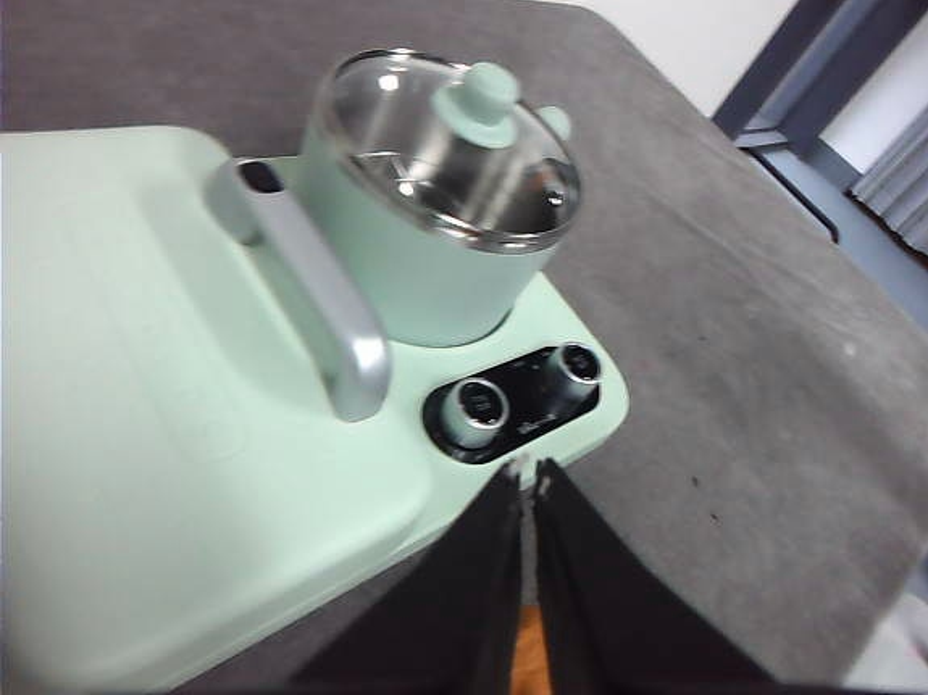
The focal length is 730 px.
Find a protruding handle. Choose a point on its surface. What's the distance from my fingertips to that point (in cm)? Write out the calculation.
Where the fingertips would meet: pixel (534, 484), depth ≈ 12.3 cm
Protruding handle: pixel (252, 203), depth ≈ 33.3 cm
Ahead = object depth − fingertip depth = 33.3 − 12.3 = 21.0 cm
Right of the fingertips ≈ -12.6 cm
Down from the fingertips ≈ -7.7 cm
Straight-line distance = √(ahead² + right² + down²) = √(21.0² + (-12.6)² + (-7.7)²) = 25.7 cm
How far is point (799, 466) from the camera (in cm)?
59.8
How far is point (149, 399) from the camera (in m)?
0.289
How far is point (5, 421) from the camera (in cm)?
26.1
